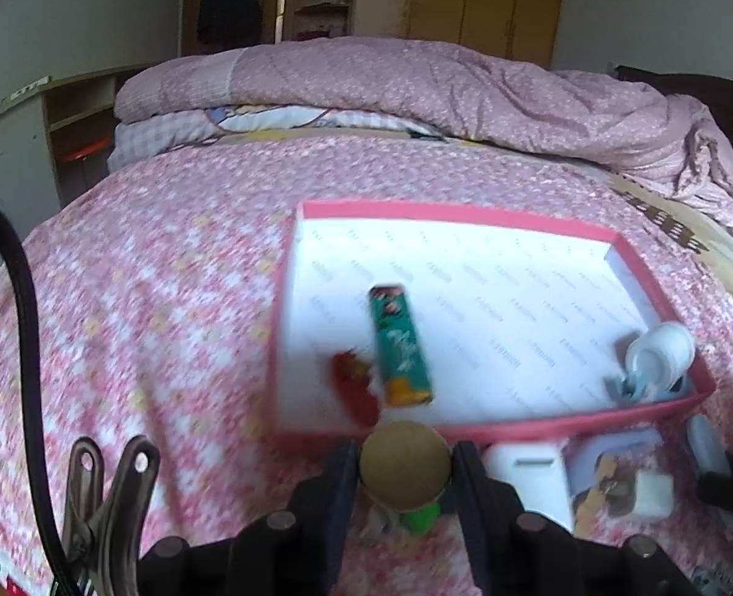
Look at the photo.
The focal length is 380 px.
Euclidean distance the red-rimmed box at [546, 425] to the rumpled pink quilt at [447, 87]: 31 inches
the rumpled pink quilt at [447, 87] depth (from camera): 29 inches
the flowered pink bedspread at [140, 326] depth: 8 inches
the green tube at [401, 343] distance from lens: 8 inches
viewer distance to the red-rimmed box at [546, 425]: 6 inches
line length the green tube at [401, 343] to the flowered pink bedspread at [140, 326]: 6 inches
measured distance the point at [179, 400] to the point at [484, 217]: 10 inches
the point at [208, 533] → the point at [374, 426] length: 4 inches
